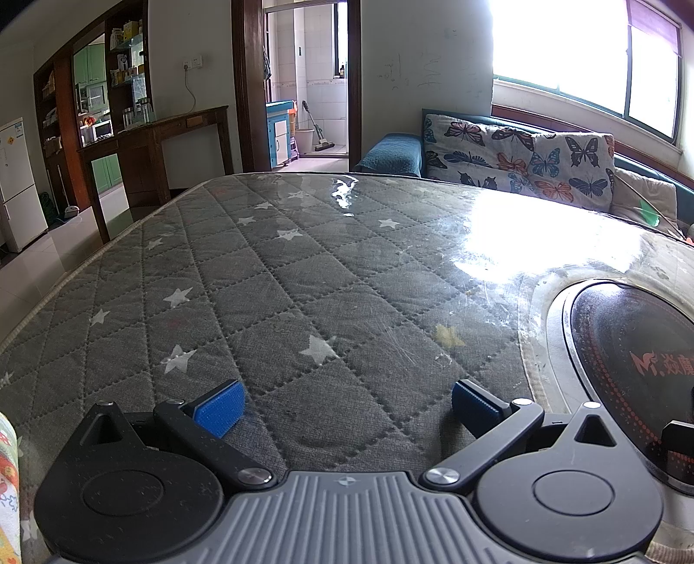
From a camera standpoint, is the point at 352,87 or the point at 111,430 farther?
the point at 352,87

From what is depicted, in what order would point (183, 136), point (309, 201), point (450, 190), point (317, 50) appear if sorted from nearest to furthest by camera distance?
point (309, 201), point (450, 190), point (183, 136), point (317, 50)

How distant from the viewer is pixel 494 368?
16.2 centimetres

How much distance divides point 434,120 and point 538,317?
62.93 inches

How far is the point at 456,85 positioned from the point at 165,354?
6.430 ft

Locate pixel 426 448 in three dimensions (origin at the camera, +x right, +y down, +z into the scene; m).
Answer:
(0.033, 0.064, 0.126)

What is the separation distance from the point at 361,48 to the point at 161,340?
6.435 ft

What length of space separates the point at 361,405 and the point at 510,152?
1.671 metres

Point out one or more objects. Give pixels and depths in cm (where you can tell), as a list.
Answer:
- butterfly-print cover [516, 152]: 135.9 cm
- open doorway [310, 83]: 342.7 cm
- dark wooden console [156, 143]: 129.5 cm
- grey quilted table cover [304, 278]: 23.2 cm
- white fridge [18, 182]

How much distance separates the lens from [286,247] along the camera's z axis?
269 mm

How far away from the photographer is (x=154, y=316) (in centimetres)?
19.6

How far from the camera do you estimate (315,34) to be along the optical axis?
10.293 feet

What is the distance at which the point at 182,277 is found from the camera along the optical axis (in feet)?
0.770

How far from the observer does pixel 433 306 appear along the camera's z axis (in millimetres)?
205

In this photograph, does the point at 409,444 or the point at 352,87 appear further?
the point at 352,87

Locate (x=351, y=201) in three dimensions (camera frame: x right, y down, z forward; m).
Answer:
(0.003, -0.114, 0.358)

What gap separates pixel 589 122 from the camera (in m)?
1.716

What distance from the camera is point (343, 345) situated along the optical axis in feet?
0.583
